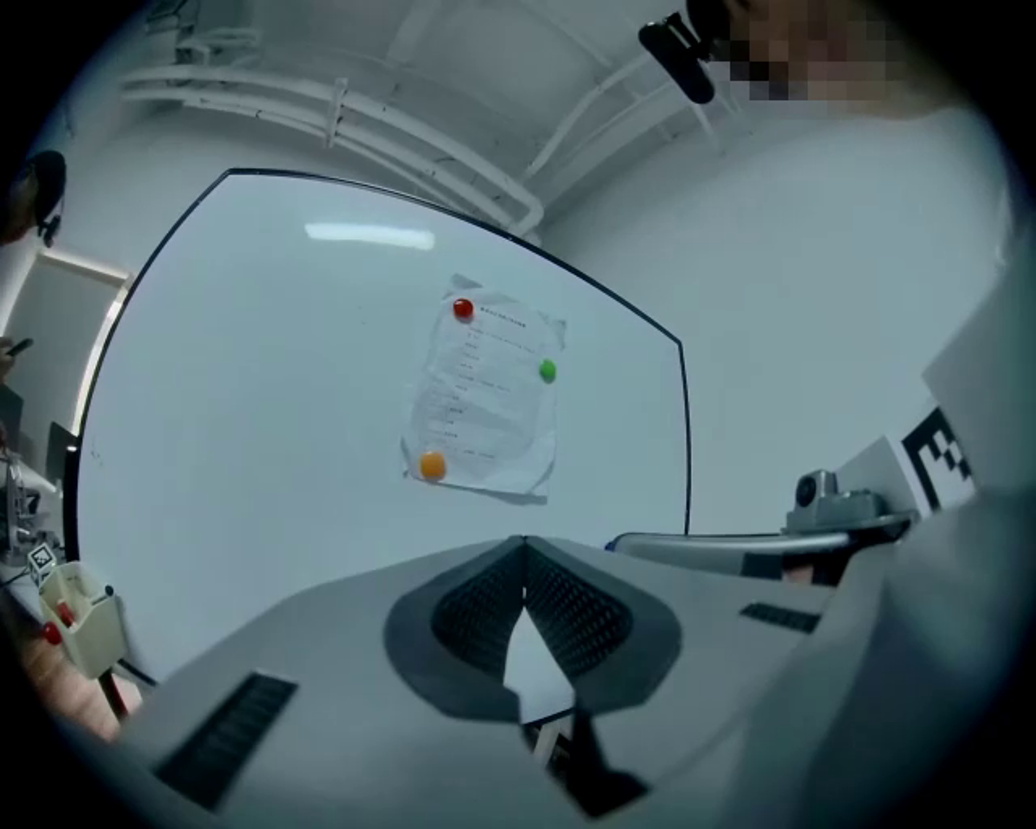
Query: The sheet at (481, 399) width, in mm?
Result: 198 mm
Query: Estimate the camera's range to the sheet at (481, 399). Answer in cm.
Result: Estimated at 32.2 cm.
